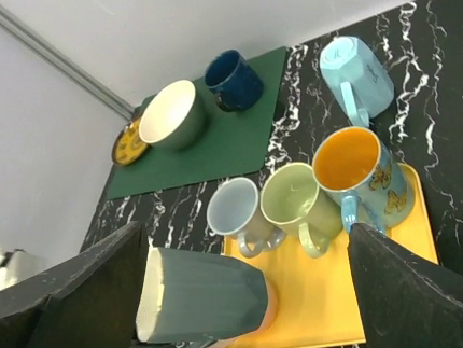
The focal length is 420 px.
Question: Should the robot shift its gripper right or left to make more space between the gripper and the yellow tray @ x=318, y=316?
Answer: Left

Question: Is the handle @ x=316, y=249 within 20 centimeters of the gripper's fingertips by straight-line distance?
Answer: No

Question: Which way does the handle have to go in the picture to reach the yellow tray @ x=318, y=316? Up or down?
Answer: Down

